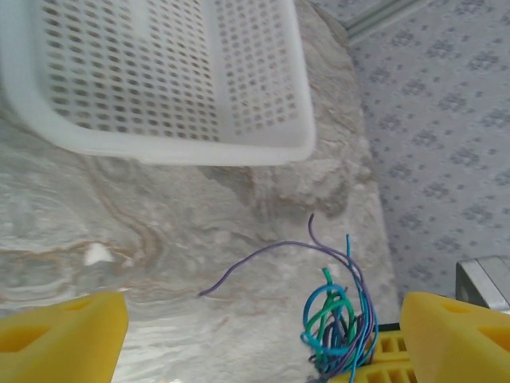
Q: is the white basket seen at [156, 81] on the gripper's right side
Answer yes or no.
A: No.
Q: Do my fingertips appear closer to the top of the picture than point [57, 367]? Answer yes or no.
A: Yes.
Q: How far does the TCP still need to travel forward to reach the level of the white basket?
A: Something like 10.3 inches.
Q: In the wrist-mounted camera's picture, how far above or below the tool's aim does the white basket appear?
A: It's 1.4 inches up.
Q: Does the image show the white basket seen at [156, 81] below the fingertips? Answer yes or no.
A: No.
